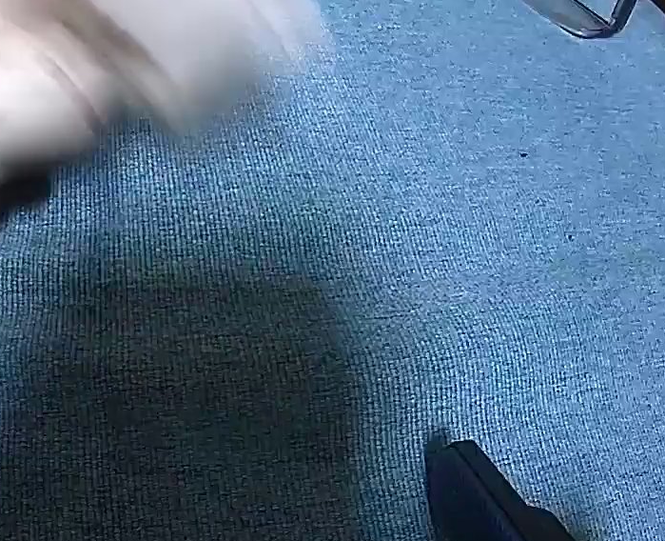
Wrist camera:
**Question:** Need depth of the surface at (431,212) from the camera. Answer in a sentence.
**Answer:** The z-distance from the camera to the surface at (431,212) is 162 mm.

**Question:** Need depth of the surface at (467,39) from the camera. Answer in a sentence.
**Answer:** The z-distance from the camera to the surface at (467,39) is 219 mm.

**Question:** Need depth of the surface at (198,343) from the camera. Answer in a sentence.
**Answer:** The z-distance from the camera to the surface at (198,343) is 125 mm.

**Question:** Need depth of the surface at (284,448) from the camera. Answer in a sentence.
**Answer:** The z-distance from the camera to the surface at (284,448) is 117 mm.

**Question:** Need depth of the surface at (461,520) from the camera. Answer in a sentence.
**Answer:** The z-distance from the camera to the surface at (461,520) is 101 mm.

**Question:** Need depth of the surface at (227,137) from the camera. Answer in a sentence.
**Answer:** The z-distance from the camera to the surface at (227,137) is 162 mm.

